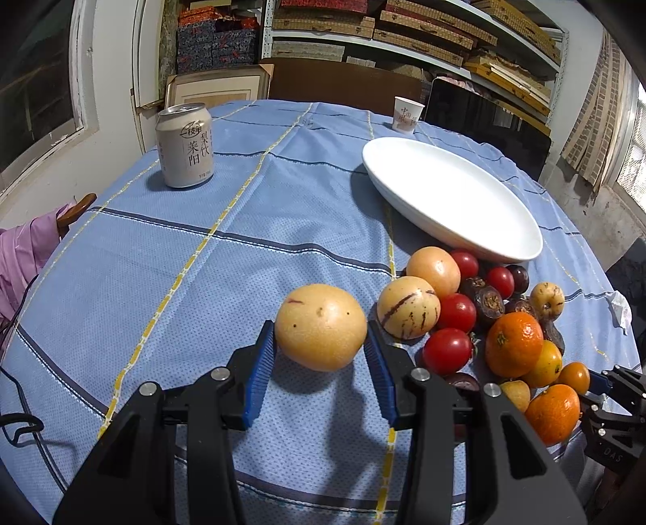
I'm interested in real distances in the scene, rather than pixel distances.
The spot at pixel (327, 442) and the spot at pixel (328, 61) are 1477 millimeters apart.
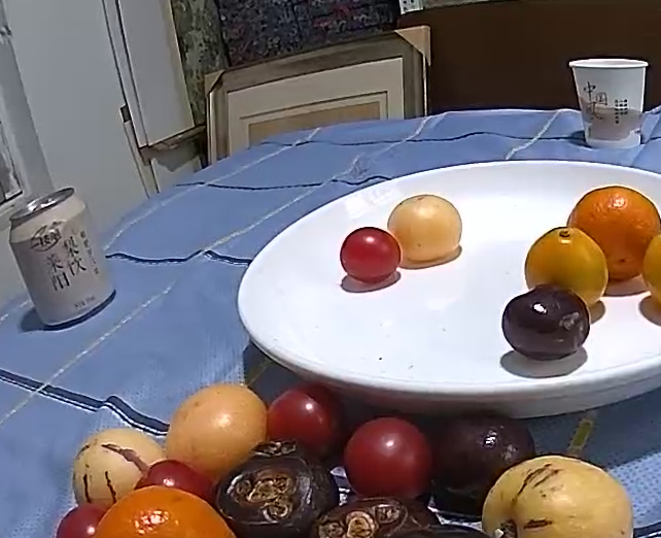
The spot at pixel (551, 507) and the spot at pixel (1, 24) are 1601 millimeters apart.
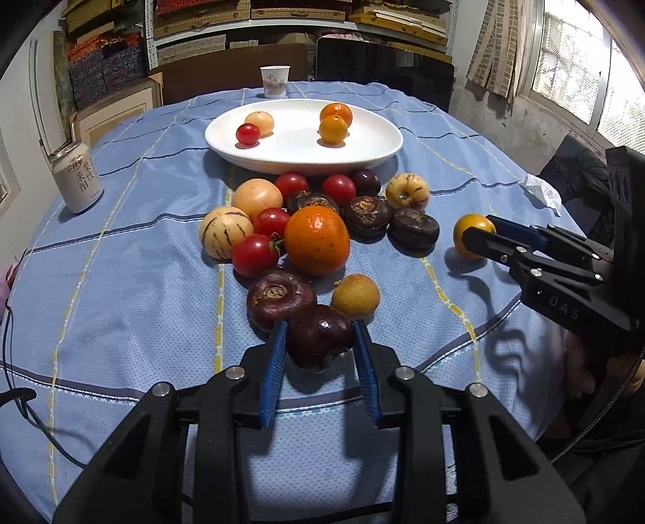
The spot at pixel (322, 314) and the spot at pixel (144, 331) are 124 millimeters apart.
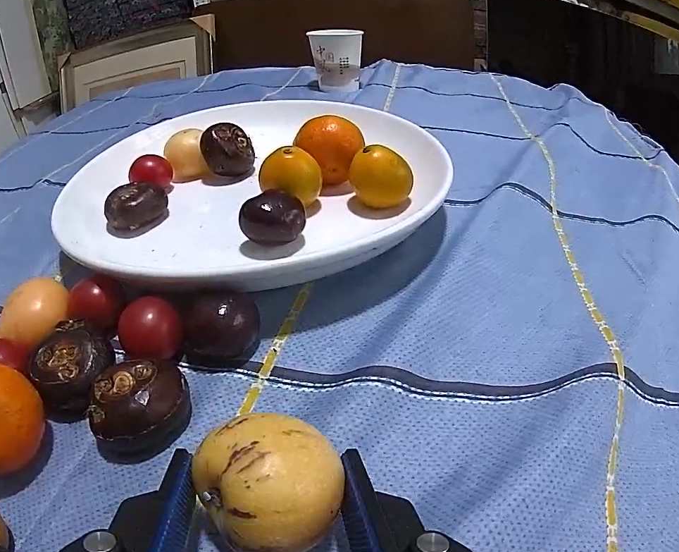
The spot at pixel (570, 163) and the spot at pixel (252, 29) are 1242 millimeters apart.
